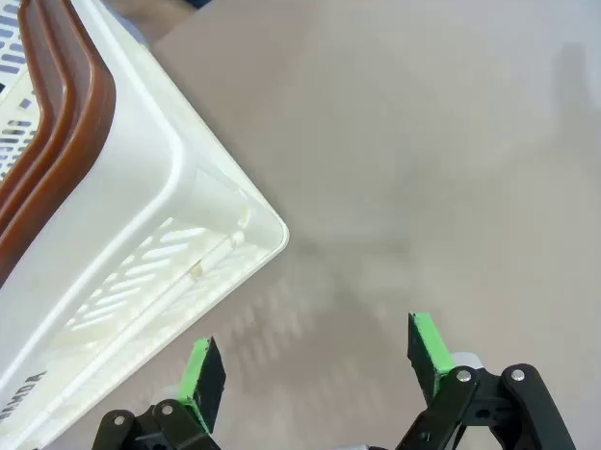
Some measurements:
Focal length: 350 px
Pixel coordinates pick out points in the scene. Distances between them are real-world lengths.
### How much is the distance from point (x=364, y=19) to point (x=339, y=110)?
Approximately 9.7 centimeters.

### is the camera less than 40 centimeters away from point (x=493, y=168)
Yes.

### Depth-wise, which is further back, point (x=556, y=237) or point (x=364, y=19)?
Point (x=364, y=19).

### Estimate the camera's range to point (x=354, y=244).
Approximately 24.6 centimeters.

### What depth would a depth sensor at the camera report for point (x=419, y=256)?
Approximately 23.7 centimeters.

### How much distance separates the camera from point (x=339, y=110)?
Approximately 26.1 centimeters.

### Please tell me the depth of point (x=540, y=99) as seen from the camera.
Approximately 23.7 centimeters.

